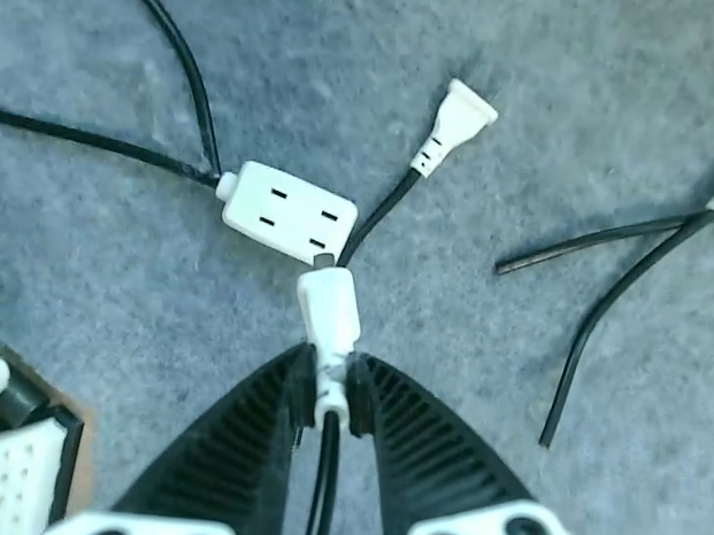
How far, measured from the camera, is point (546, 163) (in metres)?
0.220

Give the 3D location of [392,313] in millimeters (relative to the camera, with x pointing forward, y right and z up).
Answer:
(227, 16, -20)

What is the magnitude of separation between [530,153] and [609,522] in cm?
16.9

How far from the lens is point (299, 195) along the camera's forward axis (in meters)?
0.209

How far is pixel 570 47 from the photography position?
8.55 inches

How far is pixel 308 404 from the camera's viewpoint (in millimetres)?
120

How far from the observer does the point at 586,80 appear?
0.218 m

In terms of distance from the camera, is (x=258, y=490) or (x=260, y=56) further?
(x=260, y=56)

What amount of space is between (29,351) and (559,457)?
0.782 ft

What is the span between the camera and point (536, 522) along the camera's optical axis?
0.074m

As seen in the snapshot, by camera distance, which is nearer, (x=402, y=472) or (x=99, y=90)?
(x=402, y=472)

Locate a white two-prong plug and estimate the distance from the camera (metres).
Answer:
(328, 316), 0.139 metres

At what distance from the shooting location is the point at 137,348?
231mm

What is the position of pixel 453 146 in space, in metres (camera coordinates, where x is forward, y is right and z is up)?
(0.215, 0.040, 0.050)

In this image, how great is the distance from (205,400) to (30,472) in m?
0.077

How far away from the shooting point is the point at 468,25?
0.218 m

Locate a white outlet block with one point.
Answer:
(290, 212)

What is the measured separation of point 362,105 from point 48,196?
5.58 inches
